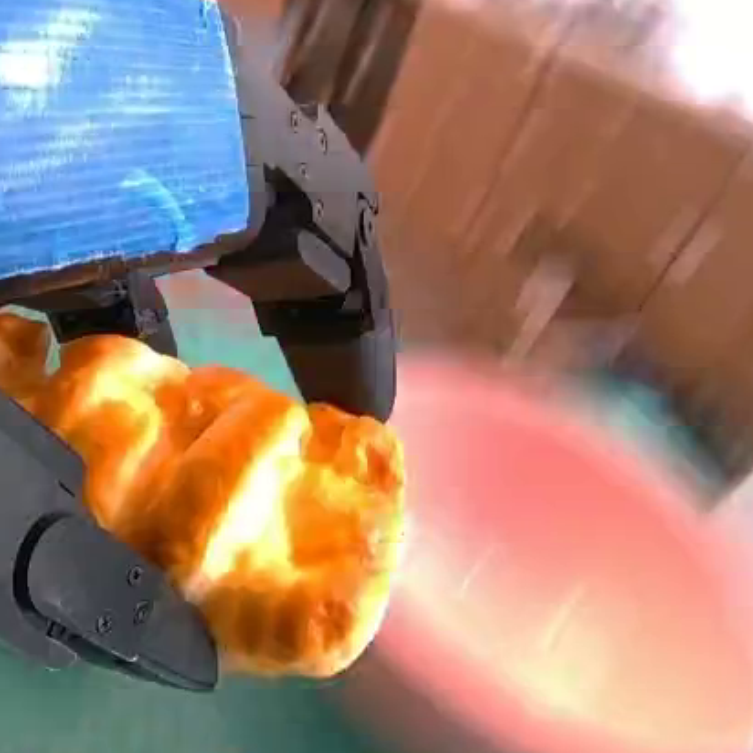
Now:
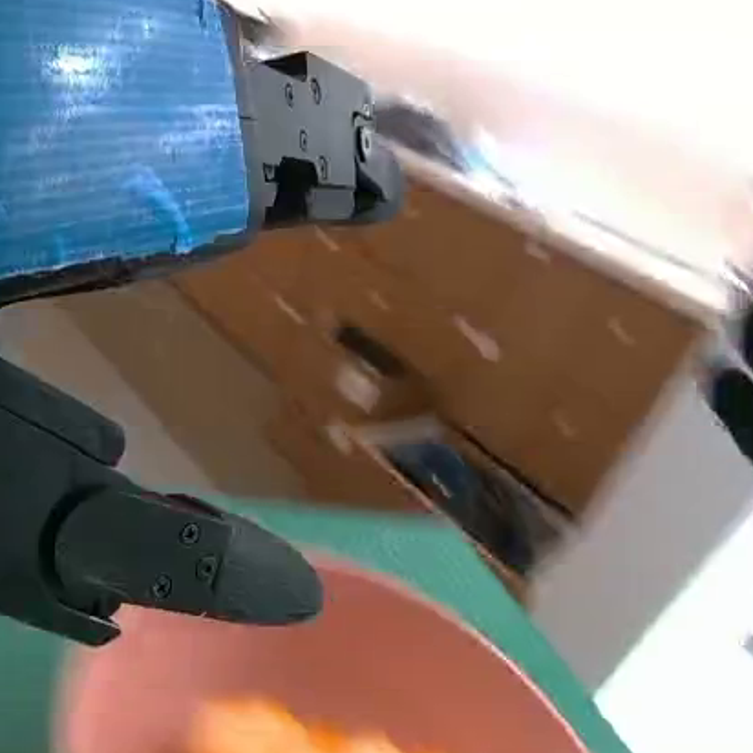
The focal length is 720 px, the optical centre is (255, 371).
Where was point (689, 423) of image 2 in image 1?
out of view
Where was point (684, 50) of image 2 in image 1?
out of view
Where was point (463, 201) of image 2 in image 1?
[669, 103]
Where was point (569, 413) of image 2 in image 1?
out of view
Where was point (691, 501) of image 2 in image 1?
out of view
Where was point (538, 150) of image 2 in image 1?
out of view
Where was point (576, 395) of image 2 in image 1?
out of view
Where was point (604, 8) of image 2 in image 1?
out of view
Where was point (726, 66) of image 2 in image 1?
out of view
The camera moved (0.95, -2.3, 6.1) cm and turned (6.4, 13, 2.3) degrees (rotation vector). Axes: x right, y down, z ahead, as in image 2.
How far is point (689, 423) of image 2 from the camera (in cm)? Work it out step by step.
Same point in image 1: out of view, so can't triangulate
Estimated depth ~ 81.8 cm
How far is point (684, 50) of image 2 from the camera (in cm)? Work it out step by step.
Same point in image 1: out of view, so can't triangulate
Estimated depth ~ 156.7 cm
